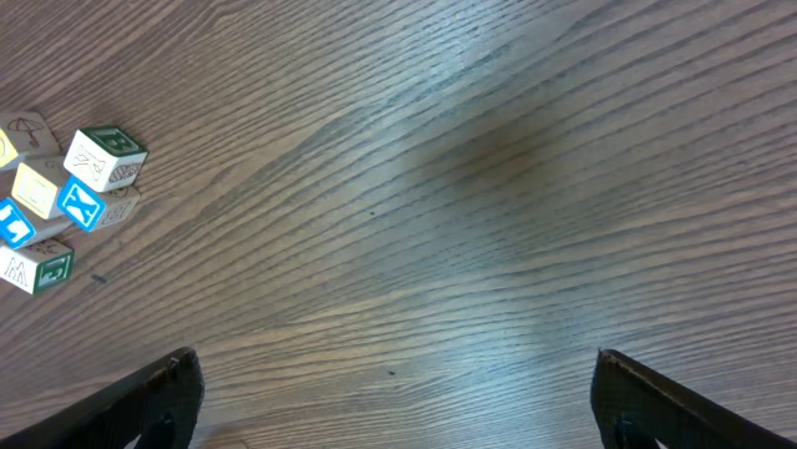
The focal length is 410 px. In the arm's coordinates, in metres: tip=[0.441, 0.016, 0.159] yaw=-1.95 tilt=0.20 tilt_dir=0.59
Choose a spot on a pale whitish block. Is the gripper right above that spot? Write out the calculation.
Pale whitish block: at (42, 175)
Where the gripper would land: (441, 198)
Offset right in the image ≈ -0.264 m
Offset up in the image ≈ 0.010 m
Image right, in the arm's axes = (cos(yaw), sin(yaw)) = (cos(-1.95), sin(-1.95)) = (-0.370, -0.929)
Image up, in the arm's axes = (-sin(yaw), cos(yaw)) = (0.929, -0.370)
Move = offset right × image right + offset up × image up = -0.264 × (-0.370, -0.929) + 0.010 × (0.929, -0.370) = (0.107, 0.242) m
Goal = tip + move = (0.441, 0.016) + (0.107, 0.242) = (0.548, 0.258) m
Length of the move = √(0.107² + 0.242²) = 0.265 m
Lined up (within 0.02 m)? 0.265 ≥ 0.02, so no
